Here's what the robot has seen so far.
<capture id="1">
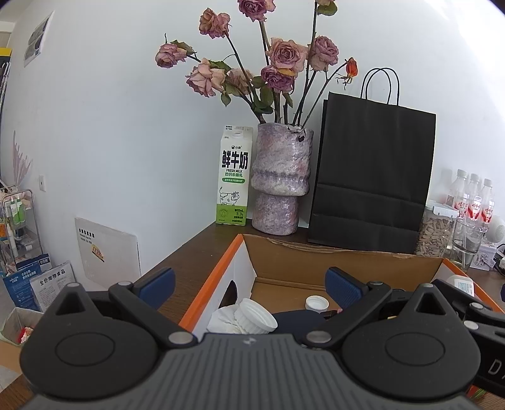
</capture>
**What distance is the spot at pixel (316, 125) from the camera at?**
approx. 53.7cm

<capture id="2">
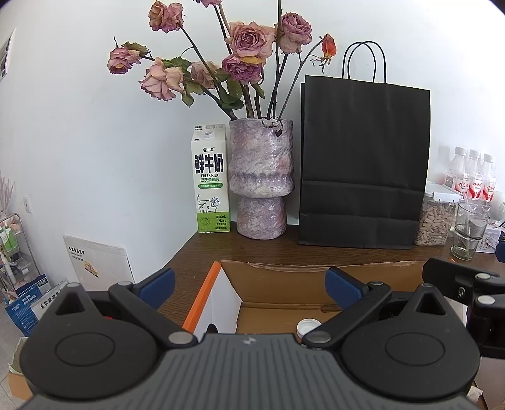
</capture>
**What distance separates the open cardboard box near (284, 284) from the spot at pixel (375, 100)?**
approx. 36.1cm

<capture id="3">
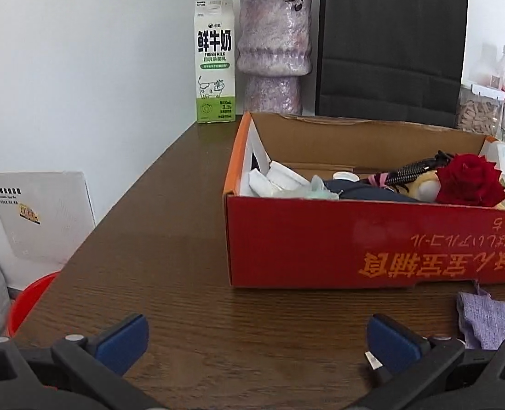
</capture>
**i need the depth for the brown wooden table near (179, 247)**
approx. 28.4cm

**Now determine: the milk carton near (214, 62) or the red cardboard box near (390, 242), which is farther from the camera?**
the milk carton

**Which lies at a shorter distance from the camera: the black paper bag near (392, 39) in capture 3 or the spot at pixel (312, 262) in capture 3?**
the spot at pixel (312, 262) in capture 3

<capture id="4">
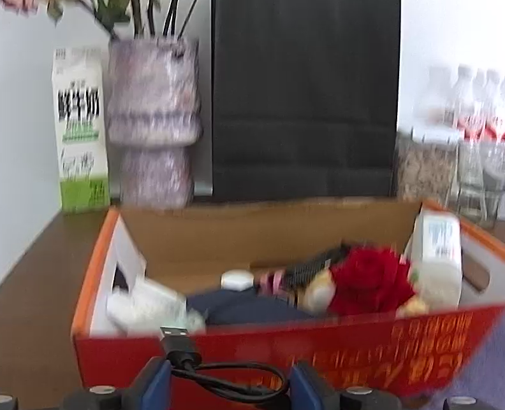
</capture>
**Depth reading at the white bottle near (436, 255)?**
approx. 35.2cm

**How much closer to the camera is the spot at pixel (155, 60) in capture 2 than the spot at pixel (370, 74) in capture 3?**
23.6cm

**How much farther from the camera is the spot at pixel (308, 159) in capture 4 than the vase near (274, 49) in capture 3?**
13.0cm

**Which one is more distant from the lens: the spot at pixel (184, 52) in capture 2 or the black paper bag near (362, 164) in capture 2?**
the spot at pixel (184, 52) in capture 2

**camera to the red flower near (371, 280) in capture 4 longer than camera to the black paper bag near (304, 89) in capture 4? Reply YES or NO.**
NO

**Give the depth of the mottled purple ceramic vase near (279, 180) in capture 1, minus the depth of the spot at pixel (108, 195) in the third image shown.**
-38.0cm

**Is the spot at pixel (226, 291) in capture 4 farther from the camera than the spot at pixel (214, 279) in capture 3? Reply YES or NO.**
YES

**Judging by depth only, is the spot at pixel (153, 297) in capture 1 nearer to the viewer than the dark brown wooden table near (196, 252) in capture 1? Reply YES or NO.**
YES

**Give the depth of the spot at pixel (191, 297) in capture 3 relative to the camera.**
approx. 23.0cm

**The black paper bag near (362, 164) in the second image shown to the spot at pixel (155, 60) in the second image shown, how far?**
approx. 40.8cm

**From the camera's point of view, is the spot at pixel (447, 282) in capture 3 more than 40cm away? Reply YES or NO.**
NO

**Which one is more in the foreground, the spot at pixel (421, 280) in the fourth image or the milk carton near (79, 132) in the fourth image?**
the spot at pixel (421, 280) in the fourth image

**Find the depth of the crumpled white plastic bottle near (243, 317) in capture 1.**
approx. 19.2cm

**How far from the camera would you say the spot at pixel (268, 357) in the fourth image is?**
approx. 25.5cm

